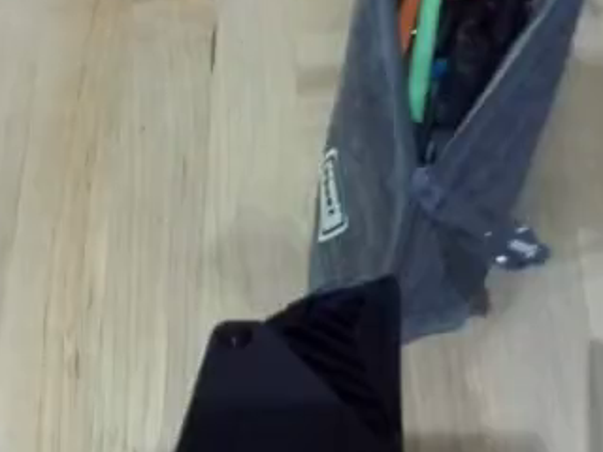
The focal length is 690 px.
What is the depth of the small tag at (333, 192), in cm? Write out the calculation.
True size ≈ 3.7 cm
Endpoints: (333, 149), (333, 236)
Size in pixels = 236 - 149 = 87 px
Depth = focal length · true size / size in pixels = 690 · 3.7 / 87 = 29.3 cm
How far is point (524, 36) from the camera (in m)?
0.270
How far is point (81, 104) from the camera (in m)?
0.356
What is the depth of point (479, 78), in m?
0.328
